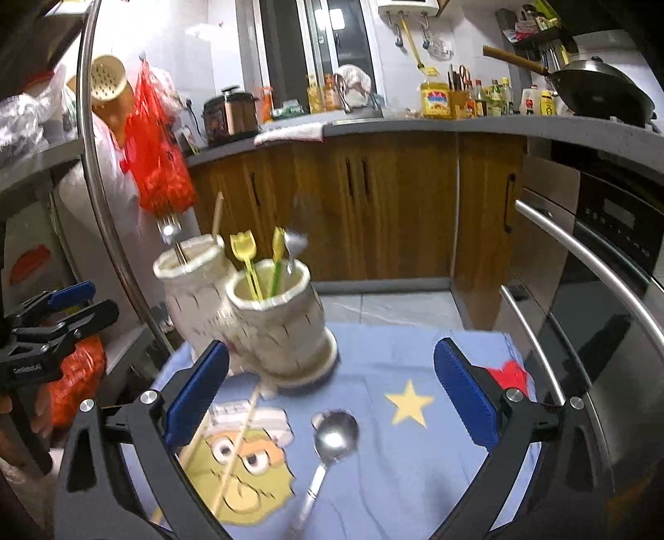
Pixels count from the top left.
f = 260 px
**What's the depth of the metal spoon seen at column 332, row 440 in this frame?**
The metal spoon seen at column 332, row 440 sits about 20.0 cm away.

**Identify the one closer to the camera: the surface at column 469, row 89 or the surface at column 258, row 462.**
Should be the surface at column 258, row 462.

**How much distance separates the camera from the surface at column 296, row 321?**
22.0 cm.

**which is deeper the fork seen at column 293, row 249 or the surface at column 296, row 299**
The fork seen at column 293, row 249, by depth.

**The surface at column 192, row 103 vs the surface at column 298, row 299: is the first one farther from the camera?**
Yep

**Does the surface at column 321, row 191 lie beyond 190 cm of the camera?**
Nope

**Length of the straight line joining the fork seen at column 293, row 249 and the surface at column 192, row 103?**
Roughly 132.2 cm.

